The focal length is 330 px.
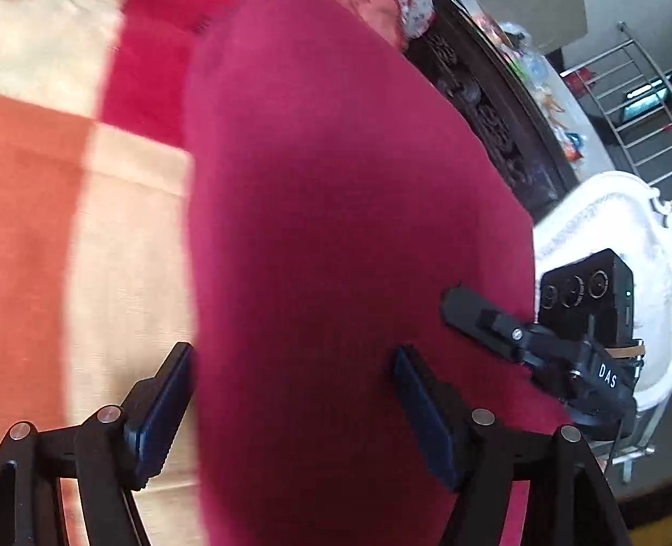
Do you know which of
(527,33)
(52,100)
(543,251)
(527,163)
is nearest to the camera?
(52,100)

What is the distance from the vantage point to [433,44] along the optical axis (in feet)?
3.296

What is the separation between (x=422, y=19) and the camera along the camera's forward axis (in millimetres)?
820

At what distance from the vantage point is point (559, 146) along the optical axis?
0.789 meters

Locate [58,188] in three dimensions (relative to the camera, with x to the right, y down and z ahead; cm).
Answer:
(-9.9, -3.1, 8.6)

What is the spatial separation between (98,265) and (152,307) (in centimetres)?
2.6

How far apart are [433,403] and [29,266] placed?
0.139m

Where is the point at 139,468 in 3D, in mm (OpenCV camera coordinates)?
(-42, 45, 55)

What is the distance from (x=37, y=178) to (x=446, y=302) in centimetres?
18.0

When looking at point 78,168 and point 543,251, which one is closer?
point 78,168

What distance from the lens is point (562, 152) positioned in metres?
0.788

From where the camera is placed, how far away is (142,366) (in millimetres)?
102

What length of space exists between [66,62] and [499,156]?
3.641 feet

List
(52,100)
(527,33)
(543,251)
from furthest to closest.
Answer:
1. (527,33)
2. (543,251)
3. (52,100)

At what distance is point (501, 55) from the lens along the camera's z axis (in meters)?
0.843

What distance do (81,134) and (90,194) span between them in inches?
1.00

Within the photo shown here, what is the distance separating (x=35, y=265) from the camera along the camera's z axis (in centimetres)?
7.9

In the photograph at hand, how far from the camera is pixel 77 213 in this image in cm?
9.2

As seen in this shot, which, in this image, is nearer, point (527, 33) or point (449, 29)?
point (449, 29)

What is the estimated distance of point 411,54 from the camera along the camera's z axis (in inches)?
41.68

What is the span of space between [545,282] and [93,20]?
347 mm

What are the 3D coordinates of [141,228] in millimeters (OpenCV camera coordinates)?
(-73, -17, 109)

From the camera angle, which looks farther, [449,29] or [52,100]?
[449,29]
